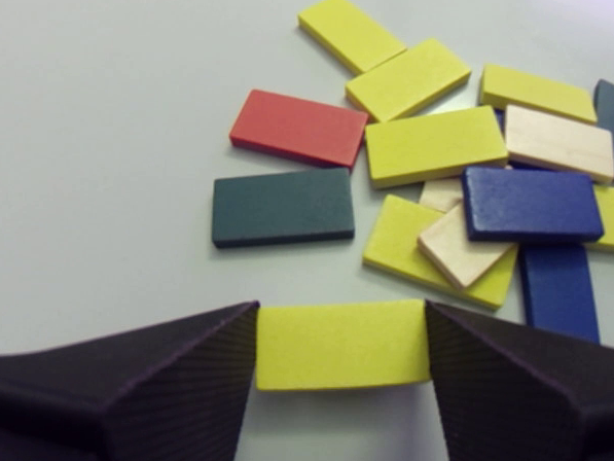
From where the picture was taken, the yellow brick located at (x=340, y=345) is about 13.9 cm away.
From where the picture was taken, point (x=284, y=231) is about 13.4 cm away.
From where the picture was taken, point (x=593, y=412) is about 4.8 cm away.
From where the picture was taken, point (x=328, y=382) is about 13.6 cm away.
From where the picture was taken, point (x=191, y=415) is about 8.2 cm away.
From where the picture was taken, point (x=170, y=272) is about 13.7 cm away.
